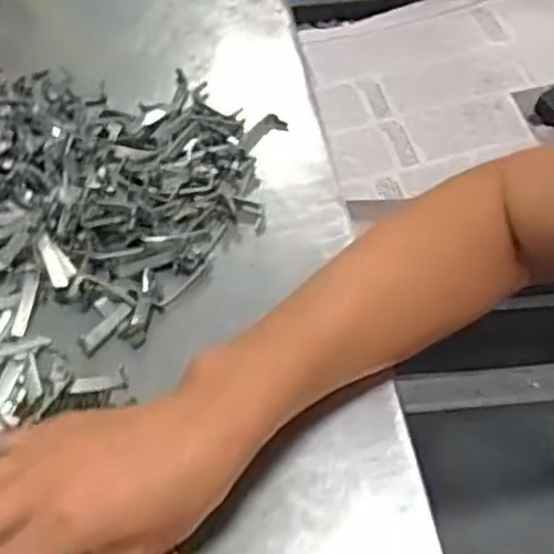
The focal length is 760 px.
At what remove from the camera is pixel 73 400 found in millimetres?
403

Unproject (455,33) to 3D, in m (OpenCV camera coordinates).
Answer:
(0.199, -0.272, 0.817)

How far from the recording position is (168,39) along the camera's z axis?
57.8cm

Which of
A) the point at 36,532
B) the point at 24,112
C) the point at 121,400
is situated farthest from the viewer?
the point at 24,112

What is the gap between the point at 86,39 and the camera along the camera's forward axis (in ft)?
2.055

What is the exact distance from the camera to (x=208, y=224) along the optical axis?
453mm

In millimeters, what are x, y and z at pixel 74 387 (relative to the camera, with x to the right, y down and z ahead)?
(-104, 57, 406)

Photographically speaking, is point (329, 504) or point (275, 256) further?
point (275, 256)

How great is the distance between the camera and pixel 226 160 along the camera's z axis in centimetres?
47.2

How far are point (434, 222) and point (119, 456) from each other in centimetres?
18.5

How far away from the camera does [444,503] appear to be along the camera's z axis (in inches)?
41.73

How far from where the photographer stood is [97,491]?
0.307 meters

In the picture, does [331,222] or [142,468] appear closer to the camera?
[142,468]

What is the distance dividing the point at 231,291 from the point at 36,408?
0.117m

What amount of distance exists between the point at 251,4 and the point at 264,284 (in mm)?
257

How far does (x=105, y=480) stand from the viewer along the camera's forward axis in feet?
1.017

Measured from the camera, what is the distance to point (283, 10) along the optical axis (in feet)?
1.900

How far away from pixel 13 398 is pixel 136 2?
34.0cm

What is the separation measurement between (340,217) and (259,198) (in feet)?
0.168

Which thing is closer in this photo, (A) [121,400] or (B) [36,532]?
(B) [36,532]

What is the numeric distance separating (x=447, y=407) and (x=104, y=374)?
46.8 cm

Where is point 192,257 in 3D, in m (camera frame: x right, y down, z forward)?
(-0.049, -0.012, 0.443)

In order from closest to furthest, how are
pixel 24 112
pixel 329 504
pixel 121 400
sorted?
pixel 329 504 < pixel 121 400 < pixel 24 112
